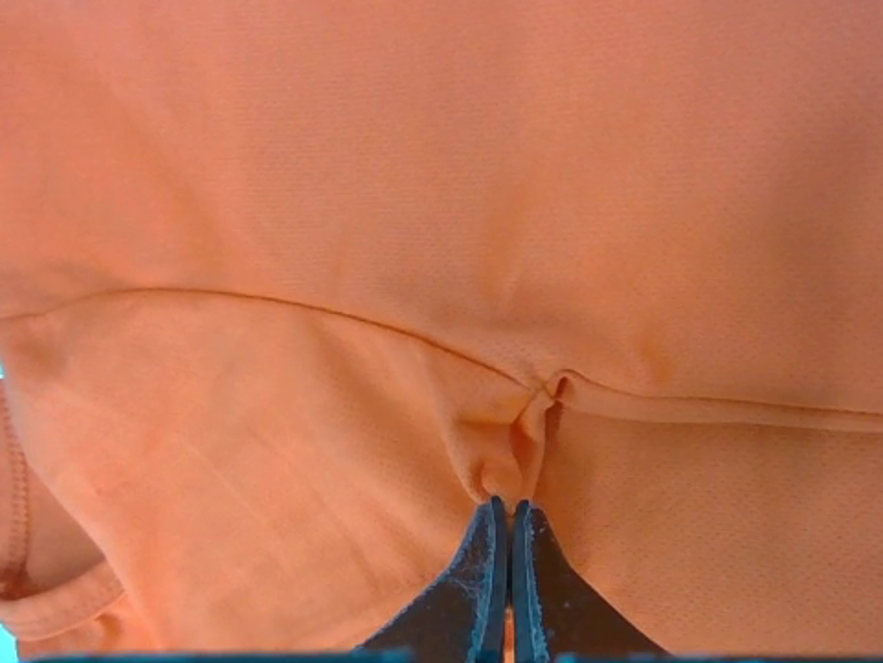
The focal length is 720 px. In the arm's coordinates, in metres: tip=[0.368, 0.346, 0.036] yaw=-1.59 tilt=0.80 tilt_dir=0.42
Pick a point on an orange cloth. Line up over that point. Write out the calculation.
Orange cloth: at (727, 270)
Going straight down, the gripper lands at: (536, 507)
Gap right in the picture ~ 0.039 m
Gap up in the picture ~ 0.051 m
Picture right, in the arm's axes = (cos(yaw), sin(yaw)) = (cos(-1.59), sin(-1.59)) = (-0.019, -1.000)
Picture up, in the arm's axes = (-sin(yaw), cos(yaw)) = (1.000, -0.019)
Move = gap right * picture right + gap up * picture up = 0.039 * (-0.019, -1.000) + 0.051 * (1.000, -0.019) = (0.050, -0.040) m
Target = tip + move = (0.368, 0.346) + (0.050, -0.040) = (0.418, 0.306) m
Distance to move = sqrt(0.050**2 + (-0.040)**2) = 0.064 m
Already lined up (within 0.02 m)? 0.064 >= 0.02, so no
